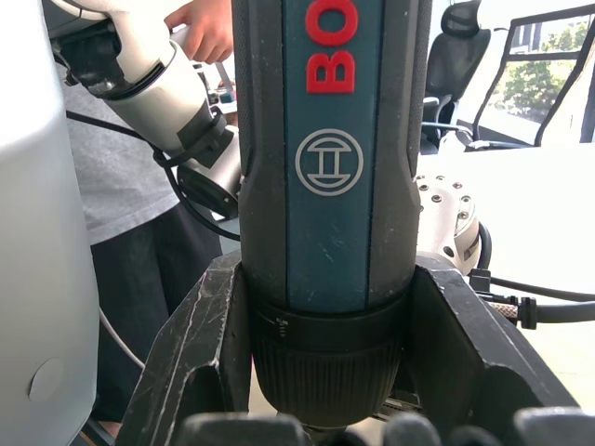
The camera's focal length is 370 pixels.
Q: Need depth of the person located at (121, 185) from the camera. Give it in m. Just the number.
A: 0.516
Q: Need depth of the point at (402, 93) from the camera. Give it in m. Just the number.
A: 0.062
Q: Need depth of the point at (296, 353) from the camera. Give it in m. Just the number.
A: 0.075
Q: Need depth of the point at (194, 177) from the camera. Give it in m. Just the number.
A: 0.267
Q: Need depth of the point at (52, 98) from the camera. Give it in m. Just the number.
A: 0.155
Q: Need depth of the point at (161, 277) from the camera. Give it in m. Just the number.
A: 0.641
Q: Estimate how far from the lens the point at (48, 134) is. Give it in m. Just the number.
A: 0.151
